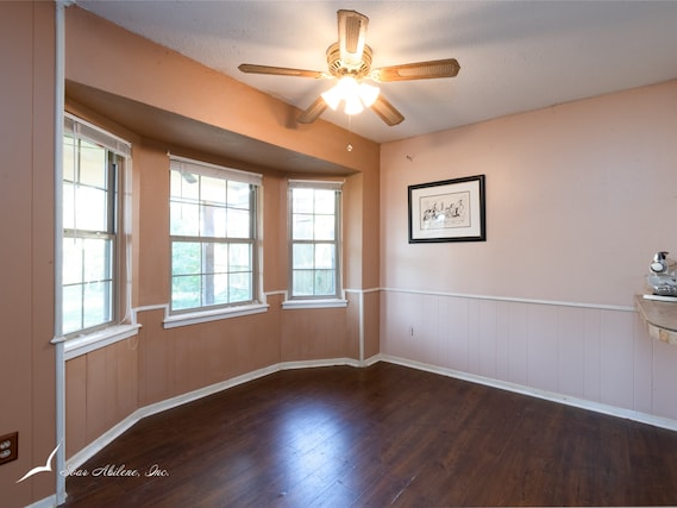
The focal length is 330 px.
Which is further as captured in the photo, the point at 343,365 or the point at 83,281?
the point at 343,365

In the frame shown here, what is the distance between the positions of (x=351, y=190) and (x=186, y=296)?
2006 millimetres

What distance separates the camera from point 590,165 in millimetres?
2536

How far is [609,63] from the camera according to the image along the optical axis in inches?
81.9

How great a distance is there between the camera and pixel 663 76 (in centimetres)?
219

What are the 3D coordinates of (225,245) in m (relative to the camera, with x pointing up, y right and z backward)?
(0.08, -1.07, -3.15)

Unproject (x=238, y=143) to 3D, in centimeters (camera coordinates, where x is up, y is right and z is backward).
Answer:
(89, -80, -267)

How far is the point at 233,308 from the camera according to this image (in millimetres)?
3164

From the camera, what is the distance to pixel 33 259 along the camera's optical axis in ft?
5.37

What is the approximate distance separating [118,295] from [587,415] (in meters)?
3.66

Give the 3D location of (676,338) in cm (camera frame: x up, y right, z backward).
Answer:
(-32, 129, -118)

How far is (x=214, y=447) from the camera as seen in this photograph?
214cm

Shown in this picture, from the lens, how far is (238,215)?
3.26 m

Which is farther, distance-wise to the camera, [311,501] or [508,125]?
[508,125]

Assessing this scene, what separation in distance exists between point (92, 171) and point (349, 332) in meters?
2.70

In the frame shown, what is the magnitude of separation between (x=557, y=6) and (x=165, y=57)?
2255 millimetres

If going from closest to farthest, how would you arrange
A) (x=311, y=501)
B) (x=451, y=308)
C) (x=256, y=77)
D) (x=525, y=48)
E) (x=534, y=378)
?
(x=311, y=501), (x=525, y=48), (x=256, y=77), (x=534, y=378), (x=451, y=308)

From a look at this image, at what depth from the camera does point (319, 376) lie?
11.0 ft

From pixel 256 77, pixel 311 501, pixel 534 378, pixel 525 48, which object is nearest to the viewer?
pixel 311 501

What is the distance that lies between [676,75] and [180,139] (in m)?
3.65

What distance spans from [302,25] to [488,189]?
2150mm

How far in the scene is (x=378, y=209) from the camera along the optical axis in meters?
3.85

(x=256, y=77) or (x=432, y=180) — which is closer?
(x=256, y=77)
